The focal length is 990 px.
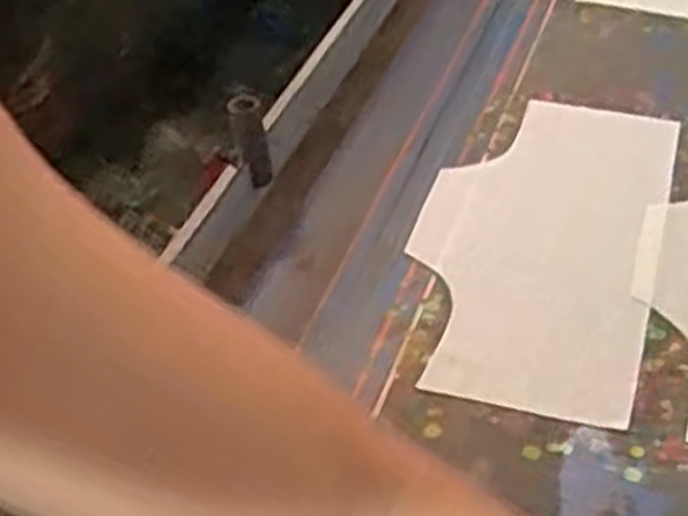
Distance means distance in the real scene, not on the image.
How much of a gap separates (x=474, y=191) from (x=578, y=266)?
0.10 meters

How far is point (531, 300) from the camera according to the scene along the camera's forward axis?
2.033 ft

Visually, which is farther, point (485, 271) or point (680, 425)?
point (485, 271)

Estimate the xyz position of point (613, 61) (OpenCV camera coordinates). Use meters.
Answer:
(0.238, -0.172, 0.860)

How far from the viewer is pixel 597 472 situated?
0.51 m

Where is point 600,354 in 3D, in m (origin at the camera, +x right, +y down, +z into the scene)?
(0.154, 0.057, 0.575)

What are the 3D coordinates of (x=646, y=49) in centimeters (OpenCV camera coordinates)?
(26.6, -18.2, 85.6)

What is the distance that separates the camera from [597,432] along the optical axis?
52.5cm

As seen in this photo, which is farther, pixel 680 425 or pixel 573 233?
pixel 573 233

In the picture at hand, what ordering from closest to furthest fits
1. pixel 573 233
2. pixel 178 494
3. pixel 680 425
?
pixel 178 494 < pixel 680 425 < pixel 573 233

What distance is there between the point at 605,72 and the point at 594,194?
0.21m

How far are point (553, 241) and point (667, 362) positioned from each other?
132 millimetres

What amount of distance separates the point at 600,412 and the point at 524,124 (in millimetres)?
295

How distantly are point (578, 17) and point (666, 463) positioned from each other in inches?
19.47

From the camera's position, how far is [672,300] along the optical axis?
0.61 m

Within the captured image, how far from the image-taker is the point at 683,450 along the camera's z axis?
1.686 ft

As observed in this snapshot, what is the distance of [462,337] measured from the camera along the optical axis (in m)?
0.59

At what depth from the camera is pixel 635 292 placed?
2.039ft

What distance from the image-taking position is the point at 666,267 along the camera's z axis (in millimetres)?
634

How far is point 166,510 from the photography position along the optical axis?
0.898 feet

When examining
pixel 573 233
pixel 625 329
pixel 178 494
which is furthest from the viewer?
pixel 573 233

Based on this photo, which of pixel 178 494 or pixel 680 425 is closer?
pixel 178 494

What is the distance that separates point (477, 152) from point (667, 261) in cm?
16.6
